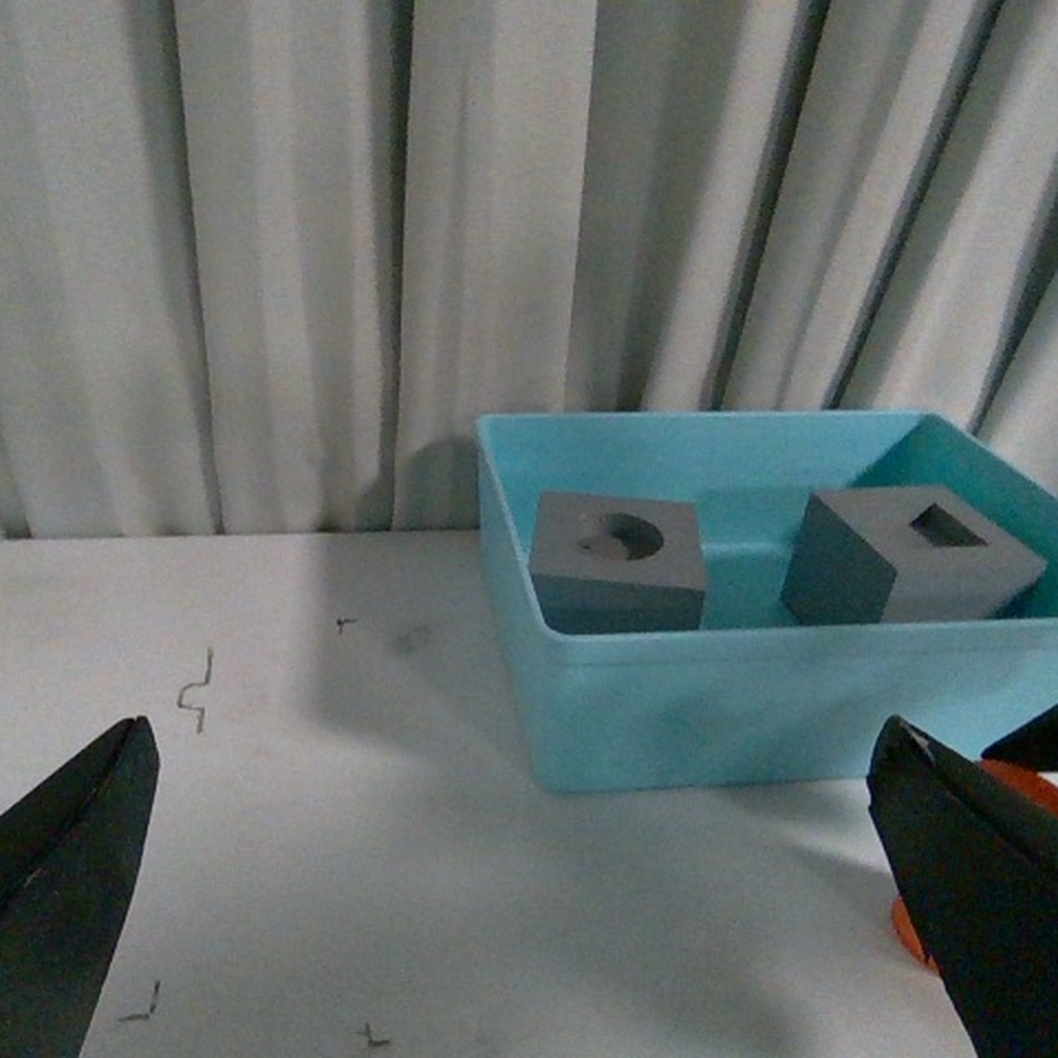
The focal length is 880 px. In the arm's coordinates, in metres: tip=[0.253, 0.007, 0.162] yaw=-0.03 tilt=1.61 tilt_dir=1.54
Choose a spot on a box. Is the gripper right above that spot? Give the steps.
Box: at (770, 686)
Spot straight below the gripper: below the picture
Offset right in the picture ≈ 0.154 m
Offset up in the picture ≈ 0.231 m
Picture right, in the arm's axes = (cos(yaw), sin(yaw)) = (cos(-0.03), sin(-0.03)) = (1.000, -0.030)
Picture up, in the arm's axes = (-sin(yaw), cos(yaw)) = (0.030, 1.000)
Move = offset right × picture right + offset up × picture up = 0.154 × (1.000, -0.030) + 0.231 × (0.030, 1.000) = (0.161, 0.226) m
Goal = tip + move = (0.253, 0.007) + (0.161, 0.226) = (0.414, 0.233) m
Distance to move = √(0.161² + 0.226²) = 0.277 m
Lined up (within 0.02 m)? 0.277 ≥ 0.02, so no
